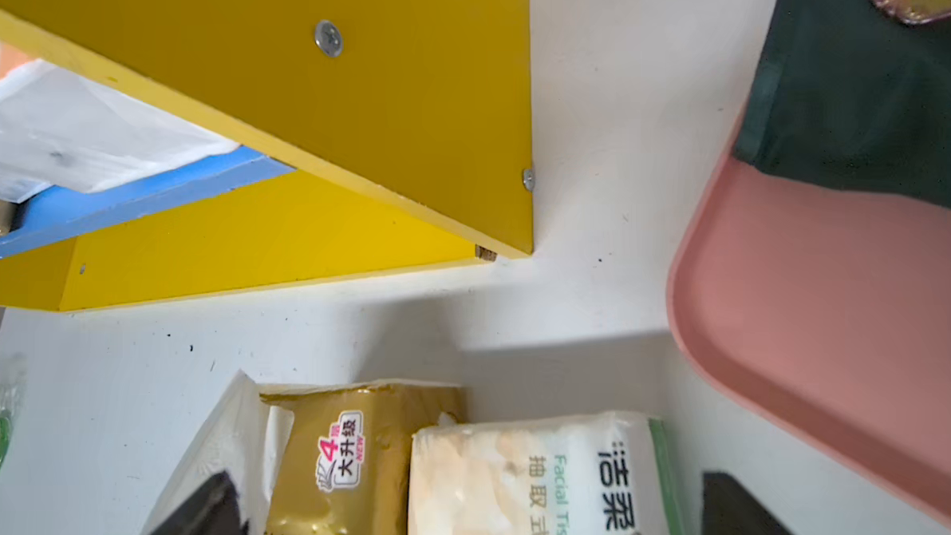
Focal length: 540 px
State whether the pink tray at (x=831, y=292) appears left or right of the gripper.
It's right for the pink tray at (x=831, y=292).
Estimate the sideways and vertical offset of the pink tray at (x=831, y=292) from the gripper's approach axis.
Shift 5.0 inches to the right and 0.9 inches down.
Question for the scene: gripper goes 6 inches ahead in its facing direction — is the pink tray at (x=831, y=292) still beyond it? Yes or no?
no
